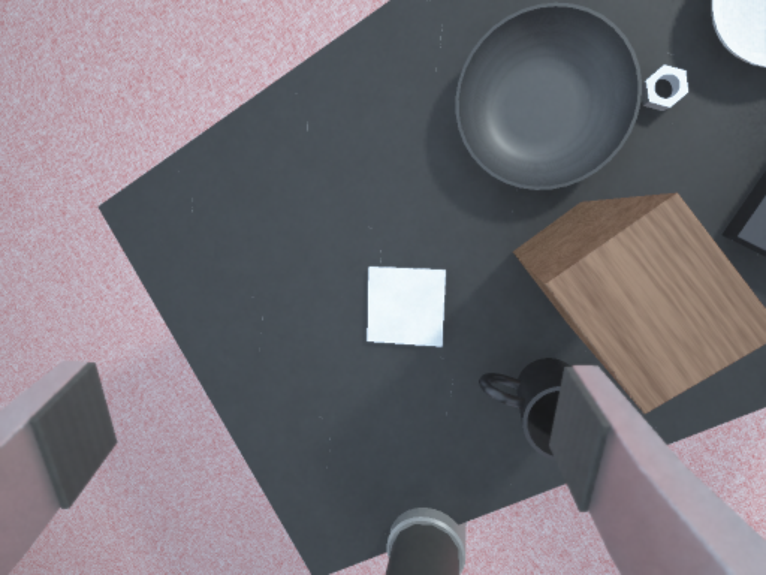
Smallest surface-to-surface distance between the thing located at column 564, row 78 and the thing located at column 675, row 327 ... 0.8 in
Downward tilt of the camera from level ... 76 deg
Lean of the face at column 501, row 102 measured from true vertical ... 88 deg
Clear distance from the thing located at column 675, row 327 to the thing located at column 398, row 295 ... 2.8 in
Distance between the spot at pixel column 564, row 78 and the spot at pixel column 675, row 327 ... 11.5 in
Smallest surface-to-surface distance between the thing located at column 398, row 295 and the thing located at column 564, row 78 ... 4.2 in
